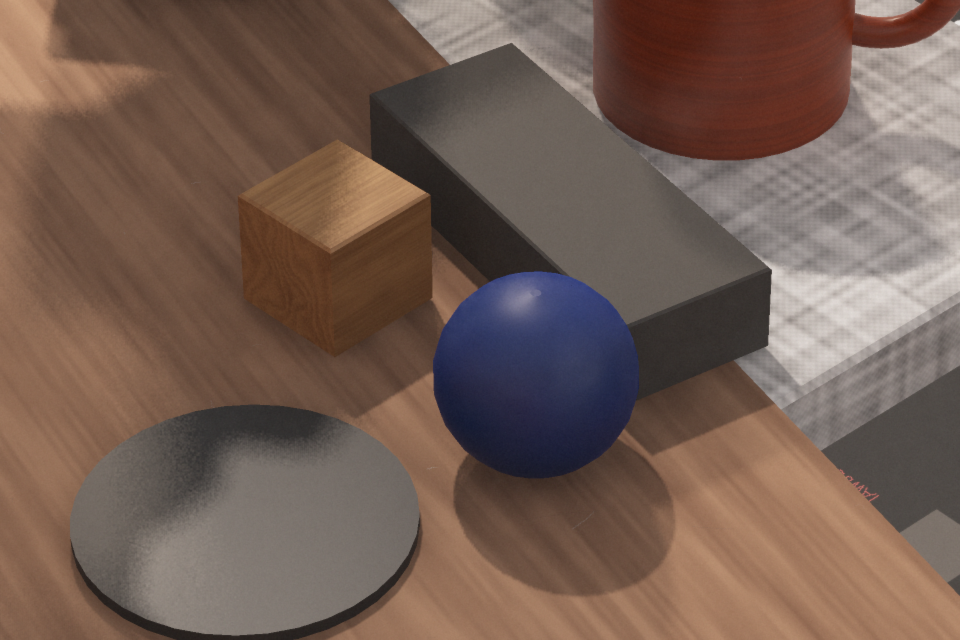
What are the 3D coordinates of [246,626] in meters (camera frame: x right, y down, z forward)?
(-0.061, 0.081, 0.990)

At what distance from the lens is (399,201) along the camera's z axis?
1.078m

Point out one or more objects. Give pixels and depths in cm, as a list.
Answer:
- cube (336, 247): 106.2 cm
- block (572, 209): 109.1 cm

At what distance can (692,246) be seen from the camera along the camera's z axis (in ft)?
3.532

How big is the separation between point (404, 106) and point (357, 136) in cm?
4.2

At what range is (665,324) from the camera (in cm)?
105.6

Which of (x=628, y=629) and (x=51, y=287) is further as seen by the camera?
(x=51, y=287)

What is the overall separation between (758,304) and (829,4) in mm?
116

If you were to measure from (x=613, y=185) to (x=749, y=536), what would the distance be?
0.130m

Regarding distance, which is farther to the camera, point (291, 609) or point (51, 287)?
point (51, 287)

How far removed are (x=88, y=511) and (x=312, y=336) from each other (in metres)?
0.097

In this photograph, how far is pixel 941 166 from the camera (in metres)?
1.157

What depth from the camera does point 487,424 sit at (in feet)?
3.318

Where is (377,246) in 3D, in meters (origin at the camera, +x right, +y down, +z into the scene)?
(-0.029, -0.021, 1.074)

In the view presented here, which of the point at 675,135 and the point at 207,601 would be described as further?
the point at 675,135

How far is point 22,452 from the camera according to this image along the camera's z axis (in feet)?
3.454

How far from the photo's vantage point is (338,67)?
1.201 metres

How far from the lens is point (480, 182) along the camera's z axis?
1.102m
